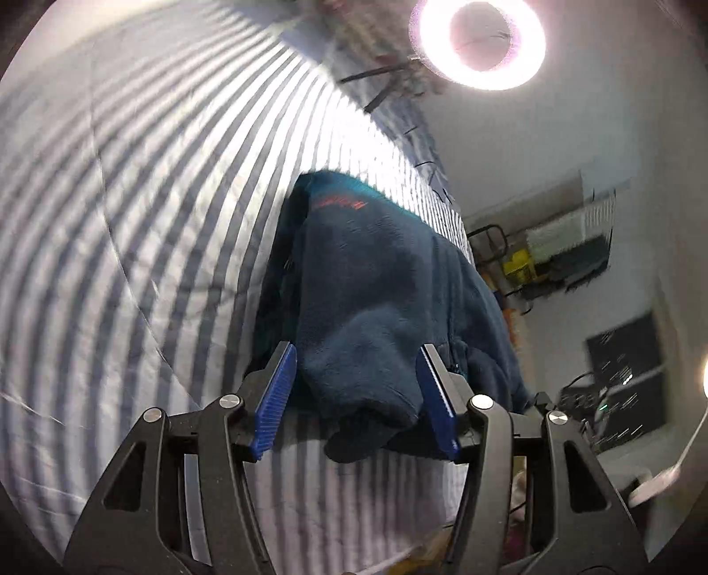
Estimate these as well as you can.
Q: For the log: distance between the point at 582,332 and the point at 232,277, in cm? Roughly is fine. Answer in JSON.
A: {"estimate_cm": 392}
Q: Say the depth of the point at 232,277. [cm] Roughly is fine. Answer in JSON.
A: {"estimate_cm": 19}
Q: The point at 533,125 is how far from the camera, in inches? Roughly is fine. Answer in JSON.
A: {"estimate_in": 61}
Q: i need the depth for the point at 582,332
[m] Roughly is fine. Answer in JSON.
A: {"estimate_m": 2.56}
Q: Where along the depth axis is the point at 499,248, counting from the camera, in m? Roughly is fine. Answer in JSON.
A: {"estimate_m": 2.33}
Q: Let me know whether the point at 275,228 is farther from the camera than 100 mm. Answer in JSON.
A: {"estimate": true}
